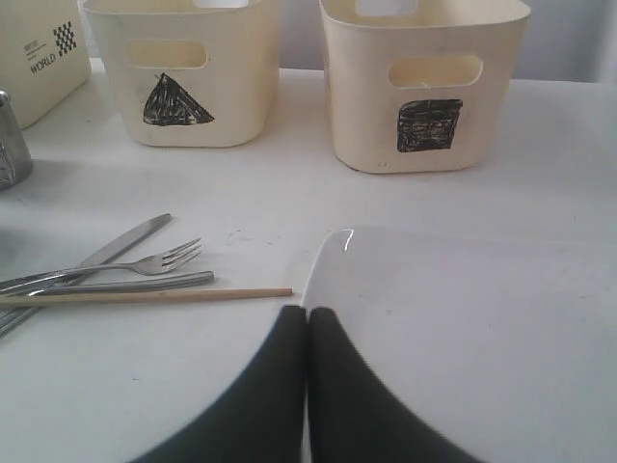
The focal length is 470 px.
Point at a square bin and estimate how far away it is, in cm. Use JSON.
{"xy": [424, 87], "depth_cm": 41.4}
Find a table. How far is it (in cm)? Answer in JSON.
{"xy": [242, 193], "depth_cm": 47.9}
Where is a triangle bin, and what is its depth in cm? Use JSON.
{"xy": [184, 58], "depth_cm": 54.4}
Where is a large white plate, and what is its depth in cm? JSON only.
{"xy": [463, 319], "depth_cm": 33.4}
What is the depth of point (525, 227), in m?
0.412
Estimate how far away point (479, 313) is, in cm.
33.8
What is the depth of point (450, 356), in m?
0.310
